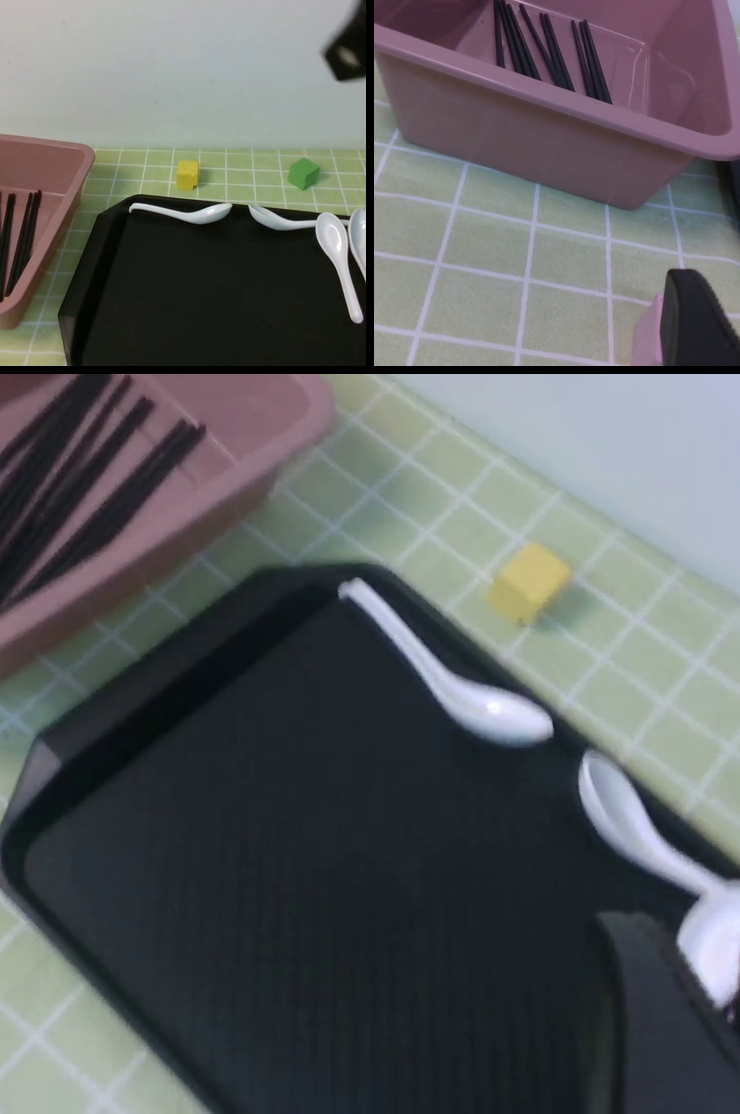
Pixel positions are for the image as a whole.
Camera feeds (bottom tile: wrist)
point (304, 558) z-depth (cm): 59
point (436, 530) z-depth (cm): 61
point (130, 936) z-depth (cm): 48
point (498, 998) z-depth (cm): 49
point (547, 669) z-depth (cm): 58
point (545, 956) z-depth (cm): 50
